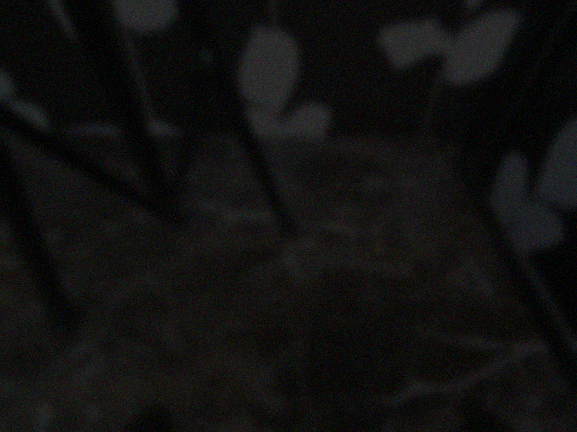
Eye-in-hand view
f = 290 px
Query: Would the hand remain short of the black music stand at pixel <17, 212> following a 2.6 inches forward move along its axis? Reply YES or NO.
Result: YES
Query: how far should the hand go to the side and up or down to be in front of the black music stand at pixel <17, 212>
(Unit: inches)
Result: left by 6.9 inches, then up by 1.3 inches
